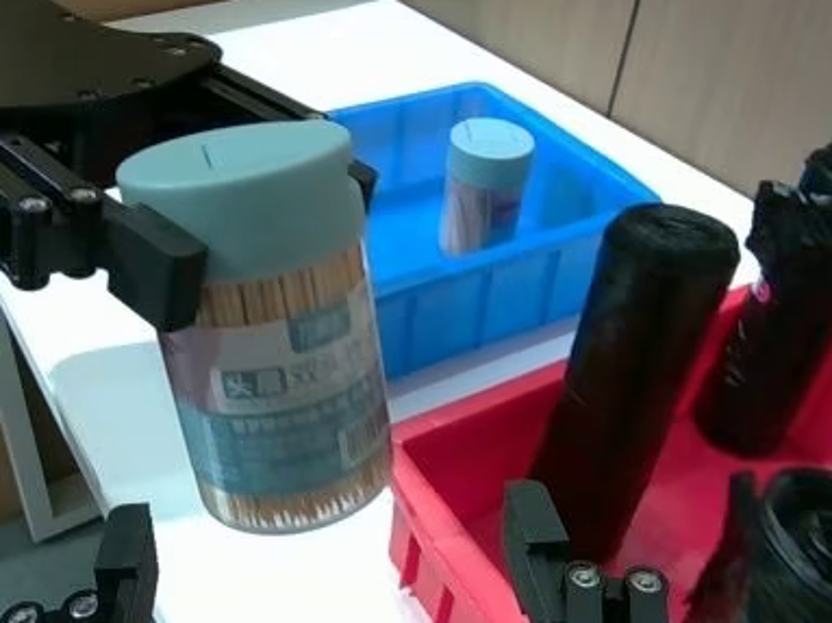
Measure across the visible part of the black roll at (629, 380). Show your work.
Real span: about 4.0 cm
Endpoints: (572, 357), (677, 400)
Span in the image = sqrt((677 - 572)^2 + (400 - 357)^2) = 113 px
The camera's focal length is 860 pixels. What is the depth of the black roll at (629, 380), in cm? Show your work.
Depth = focal length * real span / span in the image = 860 * 4.0 / 113 = 30.4 cm
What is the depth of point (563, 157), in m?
0.528
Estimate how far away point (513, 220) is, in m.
0.515
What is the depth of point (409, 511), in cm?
30.8
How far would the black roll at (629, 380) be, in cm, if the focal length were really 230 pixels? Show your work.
Depth = focal length * real span / span in the image = 230 * 4.0 / 113 = 8.1 cm
